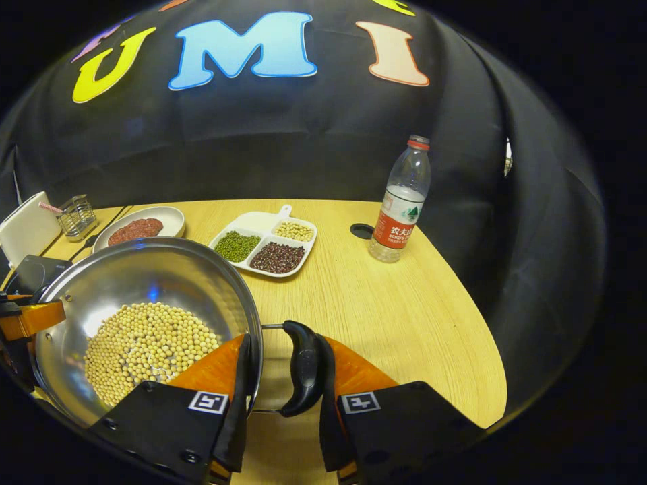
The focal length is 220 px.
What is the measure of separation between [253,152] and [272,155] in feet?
0.15

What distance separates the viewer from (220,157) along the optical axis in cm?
44.7

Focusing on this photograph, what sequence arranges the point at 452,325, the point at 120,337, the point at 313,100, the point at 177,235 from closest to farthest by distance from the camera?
the point at 120,337
the point at 452,325
the point at 177,235
the point at 313,100

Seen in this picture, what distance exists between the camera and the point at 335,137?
46.5cm

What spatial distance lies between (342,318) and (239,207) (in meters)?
0.37

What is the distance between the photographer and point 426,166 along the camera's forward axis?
26.9cm

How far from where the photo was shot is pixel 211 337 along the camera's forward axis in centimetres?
17.3

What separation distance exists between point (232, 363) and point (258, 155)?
0.50m

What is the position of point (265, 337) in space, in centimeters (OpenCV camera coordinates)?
(-6.0, 11.9, 21.2)

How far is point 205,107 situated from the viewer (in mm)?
356

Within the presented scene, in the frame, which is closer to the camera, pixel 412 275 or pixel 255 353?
pixel 255 353

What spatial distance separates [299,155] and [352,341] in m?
0.45

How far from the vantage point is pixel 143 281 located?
0.610ft

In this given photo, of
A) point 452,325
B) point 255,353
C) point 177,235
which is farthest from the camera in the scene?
point 177,235

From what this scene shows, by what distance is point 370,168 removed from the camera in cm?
52.5

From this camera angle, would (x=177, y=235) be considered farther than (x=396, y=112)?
No

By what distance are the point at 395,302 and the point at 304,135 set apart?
43.7cm

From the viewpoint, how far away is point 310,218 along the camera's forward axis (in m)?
0.46

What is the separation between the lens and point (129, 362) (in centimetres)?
11.7

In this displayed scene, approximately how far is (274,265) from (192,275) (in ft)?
0.43

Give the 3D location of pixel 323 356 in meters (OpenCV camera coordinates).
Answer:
(0.003, 0.070, 0.104)

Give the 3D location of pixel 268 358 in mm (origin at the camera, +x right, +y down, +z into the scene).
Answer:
(-51, 136, 189)
